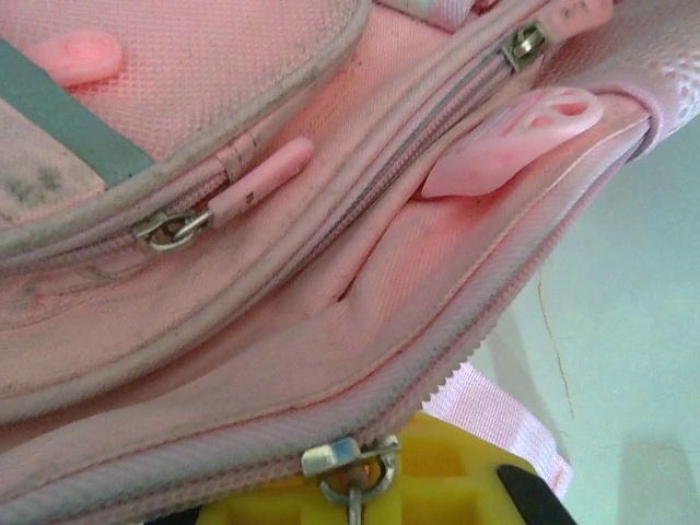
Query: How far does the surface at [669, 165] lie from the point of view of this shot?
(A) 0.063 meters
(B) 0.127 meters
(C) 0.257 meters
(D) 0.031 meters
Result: C
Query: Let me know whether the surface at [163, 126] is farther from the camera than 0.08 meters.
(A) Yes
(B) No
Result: A
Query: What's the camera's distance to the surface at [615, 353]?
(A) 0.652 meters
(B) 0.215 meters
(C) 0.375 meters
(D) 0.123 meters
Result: B
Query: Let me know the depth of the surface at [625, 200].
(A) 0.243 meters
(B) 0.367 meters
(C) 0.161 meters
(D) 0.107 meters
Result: A
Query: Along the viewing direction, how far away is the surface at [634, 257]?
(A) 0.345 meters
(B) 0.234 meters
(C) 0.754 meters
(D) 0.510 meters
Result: B
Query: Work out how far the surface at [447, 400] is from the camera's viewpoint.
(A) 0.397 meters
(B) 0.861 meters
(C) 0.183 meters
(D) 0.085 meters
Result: C
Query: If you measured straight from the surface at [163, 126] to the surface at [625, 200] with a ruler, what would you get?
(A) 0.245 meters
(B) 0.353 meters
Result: A
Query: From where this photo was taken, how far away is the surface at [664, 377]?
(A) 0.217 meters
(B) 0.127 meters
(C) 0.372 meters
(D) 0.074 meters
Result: A
